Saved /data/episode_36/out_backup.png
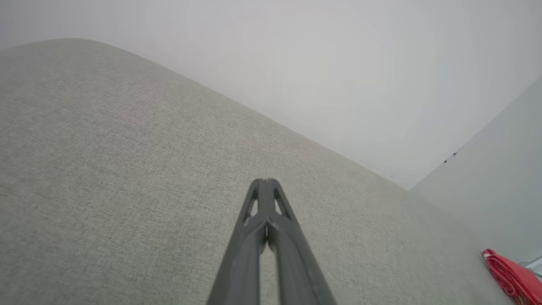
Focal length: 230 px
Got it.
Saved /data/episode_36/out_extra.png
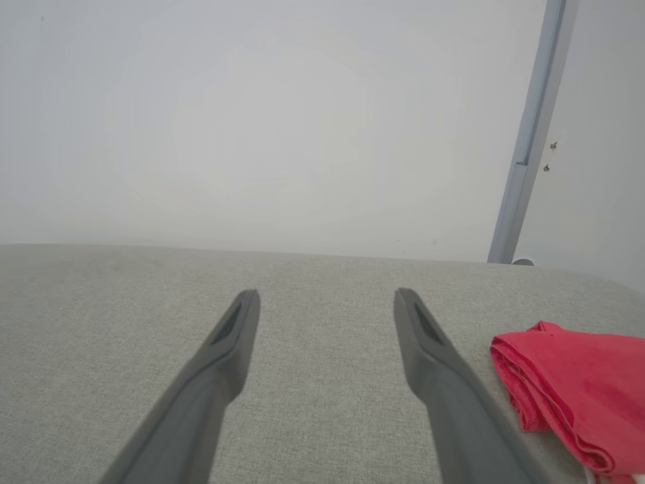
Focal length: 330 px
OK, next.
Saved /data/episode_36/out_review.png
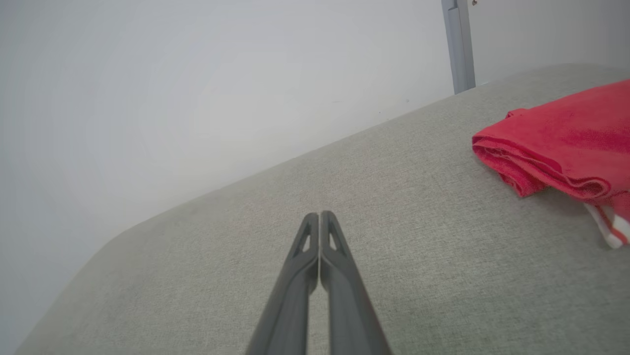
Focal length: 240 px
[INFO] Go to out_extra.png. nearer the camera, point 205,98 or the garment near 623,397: garment near 623,397
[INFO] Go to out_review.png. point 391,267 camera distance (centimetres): 20.1
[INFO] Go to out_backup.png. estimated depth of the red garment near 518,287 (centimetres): 40.4
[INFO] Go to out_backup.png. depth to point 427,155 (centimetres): 78.9
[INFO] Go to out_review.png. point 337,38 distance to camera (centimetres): 52.9
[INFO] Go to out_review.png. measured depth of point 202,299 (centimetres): 26.8
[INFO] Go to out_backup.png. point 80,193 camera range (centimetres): 17.9
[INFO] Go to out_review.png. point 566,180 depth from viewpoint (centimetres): 15.9
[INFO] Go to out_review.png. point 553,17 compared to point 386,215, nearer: point 386,215
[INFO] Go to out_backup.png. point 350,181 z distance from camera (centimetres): 42.0
